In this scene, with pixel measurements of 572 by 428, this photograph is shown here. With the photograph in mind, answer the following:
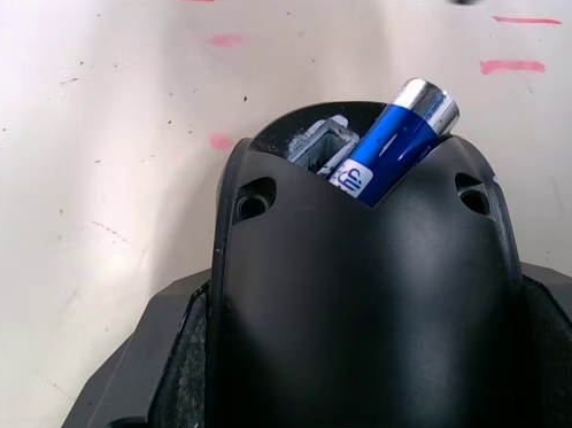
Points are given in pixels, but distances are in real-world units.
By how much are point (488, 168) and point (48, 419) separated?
10.2cm

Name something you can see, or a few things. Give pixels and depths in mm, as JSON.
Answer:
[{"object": "battery", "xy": [397, 138], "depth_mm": 89}]

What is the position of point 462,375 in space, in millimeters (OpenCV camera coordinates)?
(29, 27, 72)

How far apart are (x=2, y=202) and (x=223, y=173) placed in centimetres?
5.5

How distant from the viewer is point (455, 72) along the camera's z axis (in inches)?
5.01

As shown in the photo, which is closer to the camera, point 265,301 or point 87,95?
point 265,301

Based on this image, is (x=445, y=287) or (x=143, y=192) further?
(x=143, y=192)

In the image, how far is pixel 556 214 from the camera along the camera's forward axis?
108 millimetres

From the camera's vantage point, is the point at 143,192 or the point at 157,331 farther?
the point at 143,192

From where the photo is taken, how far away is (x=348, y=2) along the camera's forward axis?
13.7cm

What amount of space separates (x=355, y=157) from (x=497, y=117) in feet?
0.18

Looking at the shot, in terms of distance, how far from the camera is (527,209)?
109 millimetres

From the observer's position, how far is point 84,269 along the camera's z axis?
0.10 m

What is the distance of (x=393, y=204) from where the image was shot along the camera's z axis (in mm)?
85

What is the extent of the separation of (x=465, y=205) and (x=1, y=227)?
0.333 ft

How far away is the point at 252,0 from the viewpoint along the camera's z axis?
0.452ft

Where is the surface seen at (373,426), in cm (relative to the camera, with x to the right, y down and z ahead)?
(1.4, 3.4, 7.0)

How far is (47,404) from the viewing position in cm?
9.0
